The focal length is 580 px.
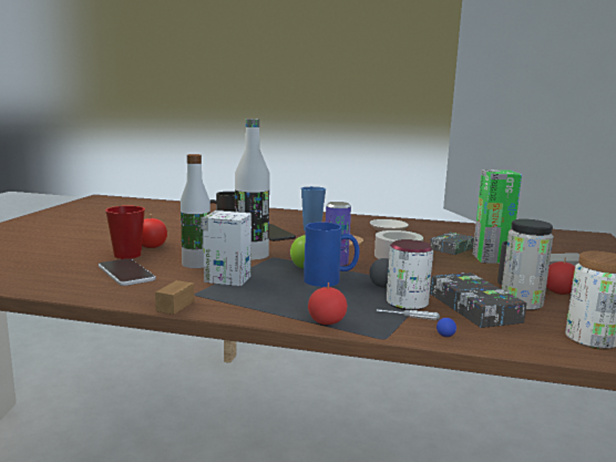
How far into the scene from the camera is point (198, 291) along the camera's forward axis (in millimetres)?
1058

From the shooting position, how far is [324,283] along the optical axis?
1.105 metres

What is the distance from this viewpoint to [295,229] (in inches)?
60.78

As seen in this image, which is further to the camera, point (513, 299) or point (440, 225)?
point (440, 225)

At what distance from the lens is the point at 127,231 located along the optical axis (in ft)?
4.009

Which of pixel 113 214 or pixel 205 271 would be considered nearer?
pixel 205 271

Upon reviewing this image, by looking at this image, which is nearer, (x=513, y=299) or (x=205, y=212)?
(x=513, y=299)

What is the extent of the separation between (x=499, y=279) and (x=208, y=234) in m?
0.581

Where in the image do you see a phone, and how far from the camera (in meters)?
(126,271), 1.133 meters

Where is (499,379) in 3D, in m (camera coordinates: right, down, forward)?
(0.849, 0.661, 2.576)

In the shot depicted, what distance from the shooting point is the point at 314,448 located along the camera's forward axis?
2.037 m

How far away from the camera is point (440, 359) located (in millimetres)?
855

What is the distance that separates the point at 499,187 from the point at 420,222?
438mm

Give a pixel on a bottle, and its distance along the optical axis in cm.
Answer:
(193, 214), 116.9 cm

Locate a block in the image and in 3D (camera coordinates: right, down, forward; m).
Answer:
(174, 297), at (-0.220, 0.109, 0.947)

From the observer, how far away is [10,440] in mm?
2018

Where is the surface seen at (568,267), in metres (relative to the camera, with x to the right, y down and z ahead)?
(0.487, 0.068, 1.086)

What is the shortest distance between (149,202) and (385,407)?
123.9cm

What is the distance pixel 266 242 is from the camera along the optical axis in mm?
1280

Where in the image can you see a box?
[227, 247]

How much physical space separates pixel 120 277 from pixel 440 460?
140.1 cm
